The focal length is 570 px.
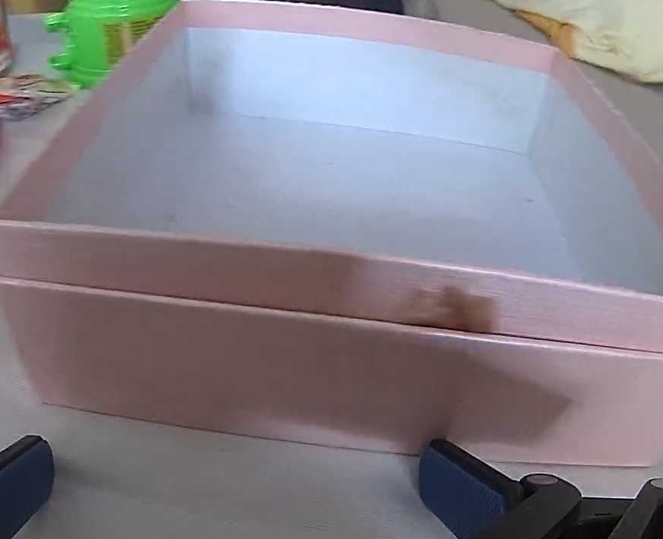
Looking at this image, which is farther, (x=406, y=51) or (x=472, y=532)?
(x=406, y=51)

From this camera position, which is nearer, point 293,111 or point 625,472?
point 625,472

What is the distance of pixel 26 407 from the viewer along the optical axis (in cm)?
14.7

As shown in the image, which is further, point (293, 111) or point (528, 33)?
point (528, 33)

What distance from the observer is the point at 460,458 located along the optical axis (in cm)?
11.5

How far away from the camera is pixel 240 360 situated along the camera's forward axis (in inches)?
4.76

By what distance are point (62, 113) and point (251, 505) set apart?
255 millimetres

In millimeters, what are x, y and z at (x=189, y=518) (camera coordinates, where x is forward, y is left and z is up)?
(131, 35, -63)

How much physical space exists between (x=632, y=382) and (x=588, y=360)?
17mm

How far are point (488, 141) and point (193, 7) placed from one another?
0.179 m

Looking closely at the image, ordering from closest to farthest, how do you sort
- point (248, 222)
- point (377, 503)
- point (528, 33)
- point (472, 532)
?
1. point (472, 532)
2. point (377, 503)
3. point (248, 222)
4. point (528, 33)

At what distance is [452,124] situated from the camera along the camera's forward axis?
12.22 inches

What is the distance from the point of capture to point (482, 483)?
0.102 meters

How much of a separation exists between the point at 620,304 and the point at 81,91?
12.67 inches

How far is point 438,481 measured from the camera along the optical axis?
0.122 metres

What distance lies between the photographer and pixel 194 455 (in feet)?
0.478

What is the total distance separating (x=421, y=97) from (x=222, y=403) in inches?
8.71

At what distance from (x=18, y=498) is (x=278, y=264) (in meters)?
0.072

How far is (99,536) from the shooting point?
123 millimetres

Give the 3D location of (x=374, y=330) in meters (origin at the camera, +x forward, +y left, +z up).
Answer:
(0.114, -0.009, -0.012)

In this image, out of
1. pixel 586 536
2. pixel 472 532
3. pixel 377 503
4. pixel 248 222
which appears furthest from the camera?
pixel 248 222

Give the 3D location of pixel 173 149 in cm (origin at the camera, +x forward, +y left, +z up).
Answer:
(23.9, 6.8, 5.3)

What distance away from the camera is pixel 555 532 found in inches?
2.88
